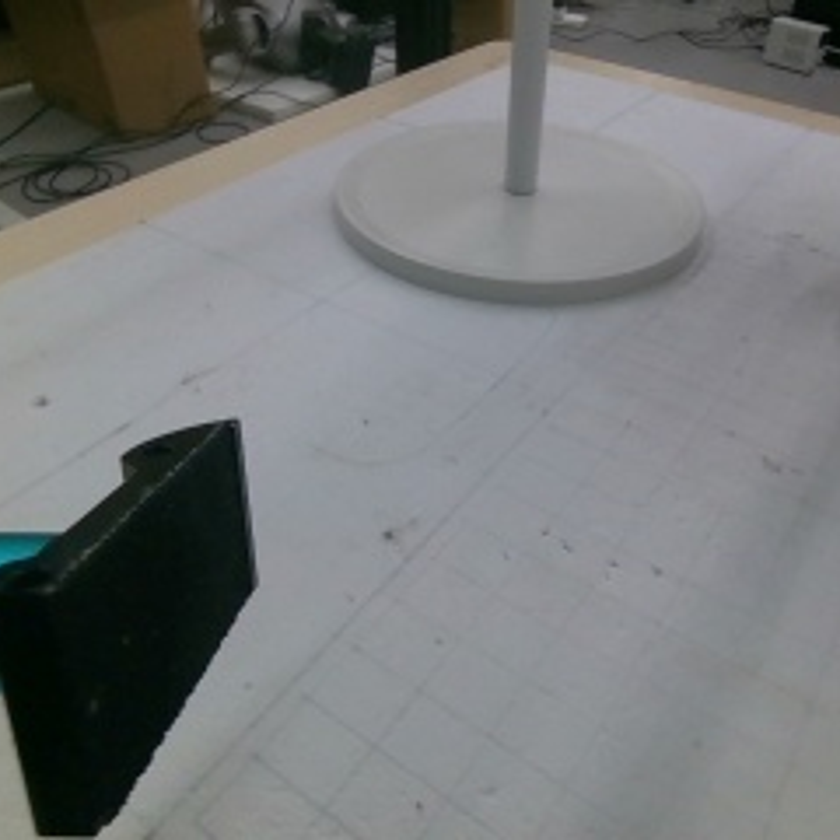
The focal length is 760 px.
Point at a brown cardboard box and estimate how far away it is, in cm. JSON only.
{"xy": [113, 50], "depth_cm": 188.7}
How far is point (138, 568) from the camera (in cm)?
7.5
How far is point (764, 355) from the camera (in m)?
0.348
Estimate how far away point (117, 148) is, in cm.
194.8
